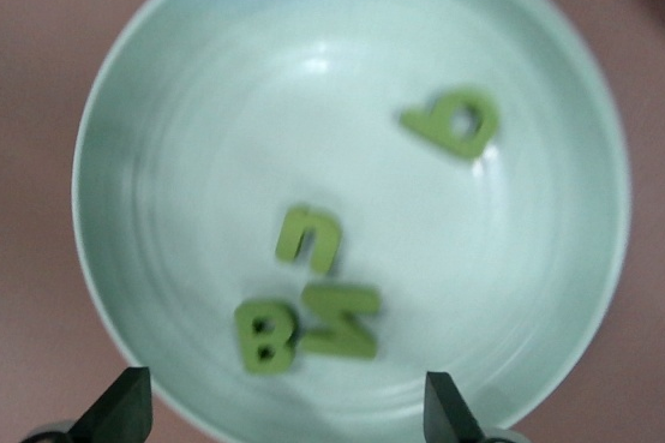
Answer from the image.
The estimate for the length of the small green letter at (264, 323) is 3.0 cm.
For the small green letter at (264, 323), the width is 2.2 cm.
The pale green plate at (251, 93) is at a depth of 17.7 cm.
